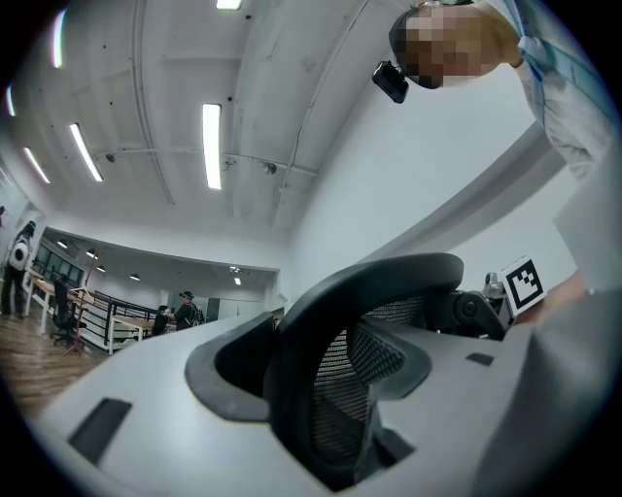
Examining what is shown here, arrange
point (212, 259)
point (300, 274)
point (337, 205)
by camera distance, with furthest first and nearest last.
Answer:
point (212, 259), point (300, 274), point (337, 205)

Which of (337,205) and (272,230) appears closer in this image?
(337,205)

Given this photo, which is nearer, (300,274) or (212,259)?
(300,274)

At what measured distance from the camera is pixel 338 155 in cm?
158.8

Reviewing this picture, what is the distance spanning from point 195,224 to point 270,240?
5.716 feet

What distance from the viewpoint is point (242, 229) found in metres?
3.122

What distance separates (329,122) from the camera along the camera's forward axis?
59.88 inches

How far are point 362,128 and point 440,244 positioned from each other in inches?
50.87

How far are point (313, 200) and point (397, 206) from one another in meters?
1.561

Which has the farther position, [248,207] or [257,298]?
[257,298]

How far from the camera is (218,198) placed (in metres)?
2.786

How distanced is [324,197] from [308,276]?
1054 millimetres

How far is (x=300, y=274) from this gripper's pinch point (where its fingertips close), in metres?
2.167

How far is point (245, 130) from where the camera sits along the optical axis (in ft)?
5.227

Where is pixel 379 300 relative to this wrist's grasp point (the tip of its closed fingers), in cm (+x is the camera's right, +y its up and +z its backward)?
(4.6, 1.0, 0.5)

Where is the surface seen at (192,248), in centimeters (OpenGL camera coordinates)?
(-240.6, -4.5, -251.7)

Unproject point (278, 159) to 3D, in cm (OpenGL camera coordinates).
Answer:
(-52.8, 139.1, -213.7)

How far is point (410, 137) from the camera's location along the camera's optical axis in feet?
2.277

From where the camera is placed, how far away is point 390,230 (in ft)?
2.668

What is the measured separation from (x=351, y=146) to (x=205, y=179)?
2.659 m

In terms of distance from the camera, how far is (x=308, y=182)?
234.0 centimetres

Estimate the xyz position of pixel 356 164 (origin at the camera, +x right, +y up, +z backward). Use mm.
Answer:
(419, 761, -1236)

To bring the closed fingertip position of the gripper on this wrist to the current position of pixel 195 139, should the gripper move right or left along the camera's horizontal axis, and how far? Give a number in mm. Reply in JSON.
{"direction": "left", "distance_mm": 1831}

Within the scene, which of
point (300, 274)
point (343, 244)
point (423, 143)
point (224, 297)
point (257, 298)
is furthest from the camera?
point (257, 298)

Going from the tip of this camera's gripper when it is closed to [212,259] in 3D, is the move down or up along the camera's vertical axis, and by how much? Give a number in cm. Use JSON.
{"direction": "down", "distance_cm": 22.2}

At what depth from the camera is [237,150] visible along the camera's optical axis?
176.5 centimetres

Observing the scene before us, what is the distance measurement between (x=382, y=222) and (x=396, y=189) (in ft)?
0.738
